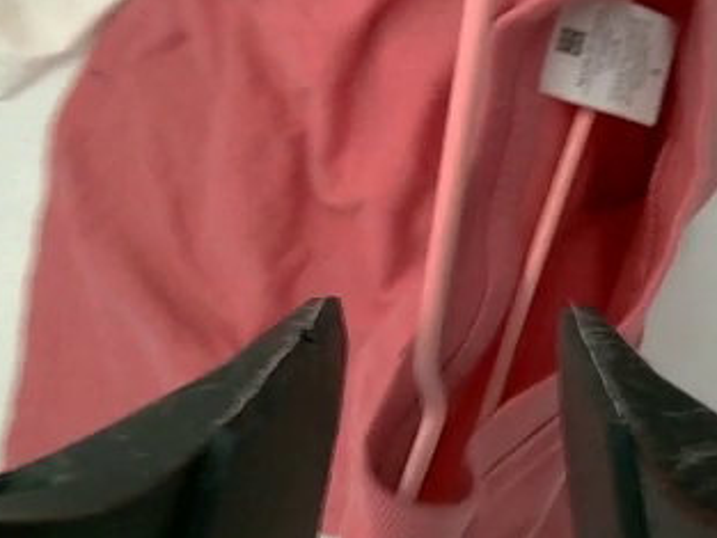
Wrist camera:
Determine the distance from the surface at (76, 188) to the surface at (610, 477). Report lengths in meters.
About 0.448 m
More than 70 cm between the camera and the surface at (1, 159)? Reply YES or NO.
NO
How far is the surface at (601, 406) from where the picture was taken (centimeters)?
About 10.1 cm
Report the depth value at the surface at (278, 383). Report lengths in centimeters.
About 11.4 cm
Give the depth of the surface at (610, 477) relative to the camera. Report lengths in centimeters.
About 9.3 cm
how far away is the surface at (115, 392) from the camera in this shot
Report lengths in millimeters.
About 498 mm
